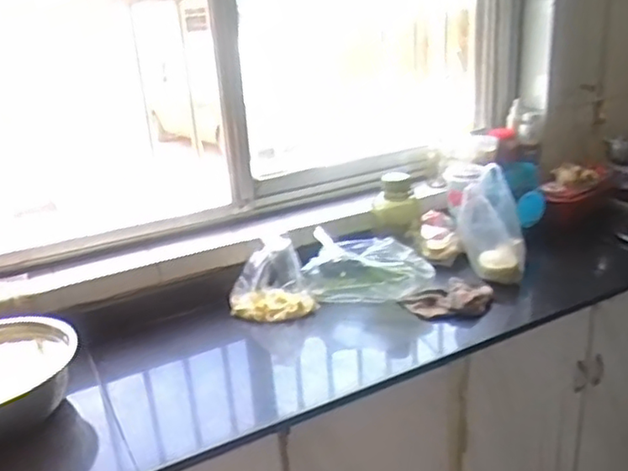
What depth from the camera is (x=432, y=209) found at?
1.599 metres

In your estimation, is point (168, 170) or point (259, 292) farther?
point (168, 170)

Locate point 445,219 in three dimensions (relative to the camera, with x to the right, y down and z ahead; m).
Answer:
(0.322, -0.040, 1.550)

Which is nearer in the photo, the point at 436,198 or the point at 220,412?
the point at 436,198

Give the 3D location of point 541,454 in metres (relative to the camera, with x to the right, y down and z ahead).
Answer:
(0.522, 0.502, 1.447)

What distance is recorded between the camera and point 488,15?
175.9 cm

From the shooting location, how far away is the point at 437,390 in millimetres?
1215

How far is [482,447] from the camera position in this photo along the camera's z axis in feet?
4.403

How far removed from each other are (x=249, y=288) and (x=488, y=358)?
503 millimetres

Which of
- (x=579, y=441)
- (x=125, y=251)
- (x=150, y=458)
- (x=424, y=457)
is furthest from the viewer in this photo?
(x=150, y=458)

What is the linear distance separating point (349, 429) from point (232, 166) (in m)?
0.646

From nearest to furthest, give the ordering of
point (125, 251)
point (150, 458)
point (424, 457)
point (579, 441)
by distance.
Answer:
point (424, 457) < point (125, 251) < point (579, 441) < point (150, 458)

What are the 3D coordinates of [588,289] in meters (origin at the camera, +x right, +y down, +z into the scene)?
(0.764, 0.151, 1.756)

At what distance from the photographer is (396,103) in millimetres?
2127

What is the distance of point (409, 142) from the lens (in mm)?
2100

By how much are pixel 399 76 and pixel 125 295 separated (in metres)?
1.212

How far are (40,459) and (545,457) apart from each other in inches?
42.52

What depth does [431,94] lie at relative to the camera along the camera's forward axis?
1997 millimetres

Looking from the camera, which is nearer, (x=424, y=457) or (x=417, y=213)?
(x=424, y=457)

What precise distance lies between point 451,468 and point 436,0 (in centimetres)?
131.9

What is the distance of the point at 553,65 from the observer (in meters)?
1.728

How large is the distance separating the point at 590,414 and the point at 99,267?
1.170 meters

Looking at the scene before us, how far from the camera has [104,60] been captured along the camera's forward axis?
1488mm
